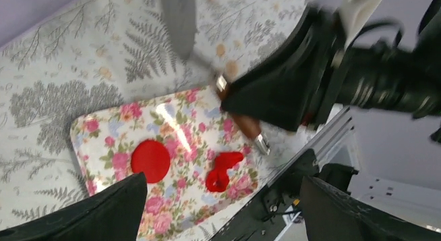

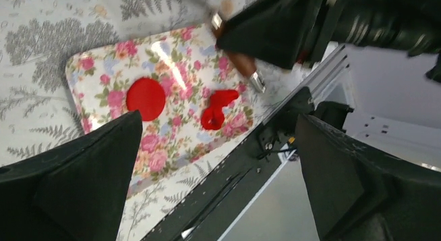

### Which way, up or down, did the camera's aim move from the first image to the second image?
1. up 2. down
2. down

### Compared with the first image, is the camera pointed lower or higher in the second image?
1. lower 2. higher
1. lower

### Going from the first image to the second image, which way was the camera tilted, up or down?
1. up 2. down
2. down

